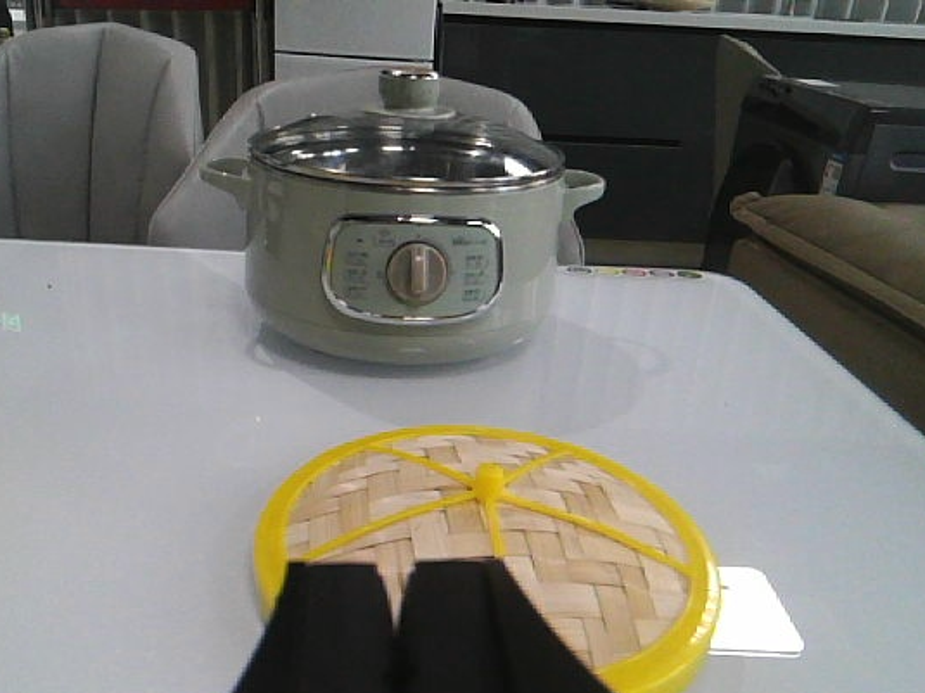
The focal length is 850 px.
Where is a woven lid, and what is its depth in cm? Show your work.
Pixel: (602, 552)
Endpoints: (281, 487), (716, 608)
Span in the image = √((716 − 281)² + (608 − 487)²) = 452 px
Physical span ≈ 21.5 cm
Depth = focal length × physical span / span in the image = 850 × 21.5 / 452 = 40.4 cm
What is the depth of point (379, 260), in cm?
56.4
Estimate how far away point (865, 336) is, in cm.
133.9
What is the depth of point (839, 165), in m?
1.727
